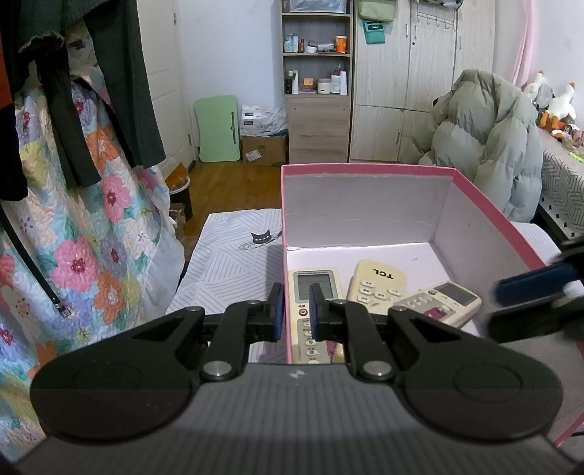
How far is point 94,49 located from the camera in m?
0.50

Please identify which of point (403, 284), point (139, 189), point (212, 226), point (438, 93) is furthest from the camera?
point (438, 93)

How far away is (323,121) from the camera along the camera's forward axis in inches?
73.53

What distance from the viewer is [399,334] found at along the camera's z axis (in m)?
0.07

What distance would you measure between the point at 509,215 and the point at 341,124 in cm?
140.1

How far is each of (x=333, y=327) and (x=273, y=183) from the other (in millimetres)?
1944

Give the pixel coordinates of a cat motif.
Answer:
(262,238)

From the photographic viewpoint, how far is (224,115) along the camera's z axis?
213.6 centimetres

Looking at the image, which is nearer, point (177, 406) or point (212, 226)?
point (177, 406)

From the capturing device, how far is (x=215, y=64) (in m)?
1.89

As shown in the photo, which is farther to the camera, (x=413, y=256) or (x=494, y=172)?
(x=494, y=172)

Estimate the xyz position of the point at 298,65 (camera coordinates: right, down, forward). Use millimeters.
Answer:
(27, -1211, 1791)

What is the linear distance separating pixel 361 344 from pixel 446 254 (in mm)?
289

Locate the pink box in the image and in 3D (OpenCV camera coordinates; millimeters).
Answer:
(365, 168), at (73, -60, 271)

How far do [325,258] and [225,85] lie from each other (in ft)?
7.15

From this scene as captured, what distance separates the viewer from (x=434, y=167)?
0.27 m

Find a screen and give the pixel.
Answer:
[304, 285]

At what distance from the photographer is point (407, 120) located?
178.4cm

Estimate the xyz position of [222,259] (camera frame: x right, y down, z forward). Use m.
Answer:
(-0.086, 0.038, 0.314)

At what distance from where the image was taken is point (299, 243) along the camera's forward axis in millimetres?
328

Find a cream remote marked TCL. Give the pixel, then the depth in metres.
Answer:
[377,281], 0.248 metres
